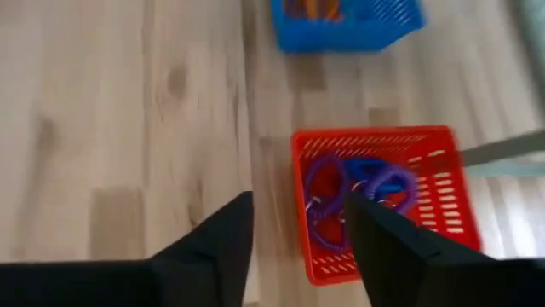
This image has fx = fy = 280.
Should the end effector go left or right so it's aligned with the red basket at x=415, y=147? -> right
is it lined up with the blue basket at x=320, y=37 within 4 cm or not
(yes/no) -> no
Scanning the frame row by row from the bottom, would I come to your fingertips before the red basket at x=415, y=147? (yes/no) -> yes
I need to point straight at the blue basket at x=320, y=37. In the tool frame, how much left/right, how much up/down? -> right by 3.0 cm, then up by 6.6 cm
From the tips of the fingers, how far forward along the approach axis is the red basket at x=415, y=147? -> ~15.6 cm
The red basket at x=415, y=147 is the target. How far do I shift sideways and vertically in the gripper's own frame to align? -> right by 12.2 cm, then down by 3.3 cm
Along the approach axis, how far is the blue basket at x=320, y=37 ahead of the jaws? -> ~19.3 cm
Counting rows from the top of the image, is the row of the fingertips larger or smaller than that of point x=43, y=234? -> smaller
